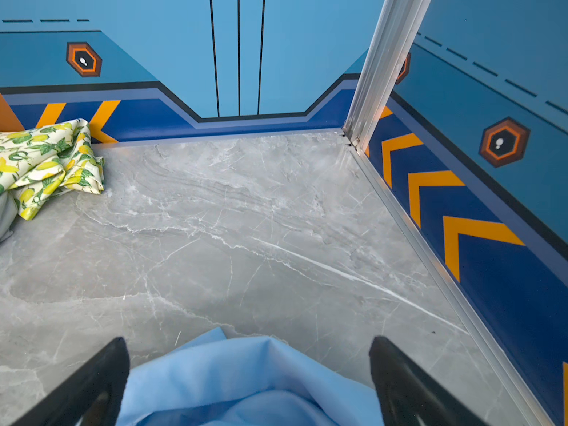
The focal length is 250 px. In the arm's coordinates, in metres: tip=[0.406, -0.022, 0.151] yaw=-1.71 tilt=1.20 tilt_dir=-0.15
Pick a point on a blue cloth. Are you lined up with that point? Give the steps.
Blue cloth: at (243, 385)
Spot straight below the gripper: (244, 383)
Error right in the image ≈ -0.001 m
Error up in the image ≈ -0.001 m
Image right, in the arm's axes = (cos(yaw), sin(yaw)) = (cos(-1.71), sin(-1.71)) = (-0.139, -0.990)
Image up, in the arm's axes = (-sin(yaw), cos(yaw)) = (0.990, -0.139)
Move = error right × image right + error up × image up = -0.001 × (-0.139, -0.990) + (-0.001) × (0.990, -0.139) = (-0.001, 0.001) m
Goal = tip + move = (0.406, -0.022) + (-0.001, 0.001) = (0.405, -0.021) m
Length of the move = √((-0.001)² + 0.001²) = 0.001 m
Lined up (within 0.02 m)? 0.001 < 0.02, so yes
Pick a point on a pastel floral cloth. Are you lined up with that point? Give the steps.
Pastel floral cloth: at (42, 162)
Spot straight below the gripper: (244, 383)
Error right in the image ≈ -0.267 m
Error up in the image ≈ 0.237 m
Image right, in the arm's axes = (cos(yaw), sin(yaw)) = (cos(-1.71), sin(-1.71)) = (-0.139, -0.990)
Image up, in the arm's axes = (-sin(yaw), cos(yaw)) = (0.990, -0.139)
Move = error right × image right + error up × image up = -0.267 × (-0.139, -0.990) + 0.237 × (0.990, -0.139) = (0.272, 0.231) m
Goal = tip + move = (0.406, -0.022) + (0.272, 0.231) = (0.678, 0.209) m
Length of the move = √(0.272² + 0.231²) = 0.357 m
Lined up (within 0.02 m)? 0.357 ≥ 0.02, so no
